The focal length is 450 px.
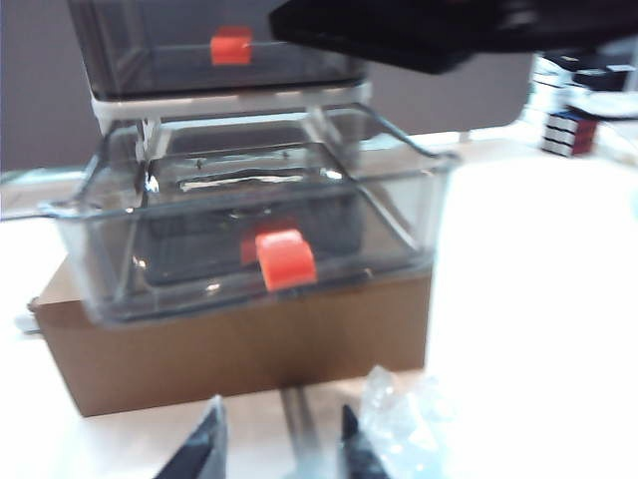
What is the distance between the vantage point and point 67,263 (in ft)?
0.993

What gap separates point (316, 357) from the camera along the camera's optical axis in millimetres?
305

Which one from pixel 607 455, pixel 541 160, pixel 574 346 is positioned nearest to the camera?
pixel 607 455

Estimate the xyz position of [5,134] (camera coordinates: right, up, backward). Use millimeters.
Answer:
(-453, 150, -638)

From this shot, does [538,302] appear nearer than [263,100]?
No

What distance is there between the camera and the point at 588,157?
0.776 m

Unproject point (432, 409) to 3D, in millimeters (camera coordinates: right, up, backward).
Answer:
(70, -113, -305)

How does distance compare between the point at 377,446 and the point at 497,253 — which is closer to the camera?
the point at 377,446

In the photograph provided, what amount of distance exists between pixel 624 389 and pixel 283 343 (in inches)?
9.40

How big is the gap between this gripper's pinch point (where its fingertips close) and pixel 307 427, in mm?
217

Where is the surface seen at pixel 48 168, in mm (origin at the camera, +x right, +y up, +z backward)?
(-412, 107, -671)

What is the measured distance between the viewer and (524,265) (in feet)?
1.531

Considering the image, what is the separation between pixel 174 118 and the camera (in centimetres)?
22.9

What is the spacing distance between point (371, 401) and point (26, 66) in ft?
2.042

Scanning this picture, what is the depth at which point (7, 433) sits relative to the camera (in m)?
0.297

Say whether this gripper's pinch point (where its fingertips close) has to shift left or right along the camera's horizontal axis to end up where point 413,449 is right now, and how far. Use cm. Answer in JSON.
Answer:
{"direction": "right", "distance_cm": 6.2}

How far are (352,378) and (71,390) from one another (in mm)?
186

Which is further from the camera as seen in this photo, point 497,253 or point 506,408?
point 497,253

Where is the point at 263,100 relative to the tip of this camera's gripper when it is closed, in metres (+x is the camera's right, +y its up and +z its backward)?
(-0.022, 0.106, -0.125)

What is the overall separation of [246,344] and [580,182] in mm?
594

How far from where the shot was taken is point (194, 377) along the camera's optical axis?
0.301m

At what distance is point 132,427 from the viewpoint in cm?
29.9

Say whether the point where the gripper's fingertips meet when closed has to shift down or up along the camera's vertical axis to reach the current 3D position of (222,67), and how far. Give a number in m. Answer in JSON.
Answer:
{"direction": "up", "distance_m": 0.119}

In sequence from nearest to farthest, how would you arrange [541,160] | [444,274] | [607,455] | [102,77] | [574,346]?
[102,77] → [607,455] → [574,346] → [444,274] → [541,160]

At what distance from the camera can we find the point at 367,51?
179 millimetres

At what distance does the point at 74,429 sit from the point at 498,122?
744 millimetres

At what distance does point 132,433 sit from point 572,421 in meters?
0.285
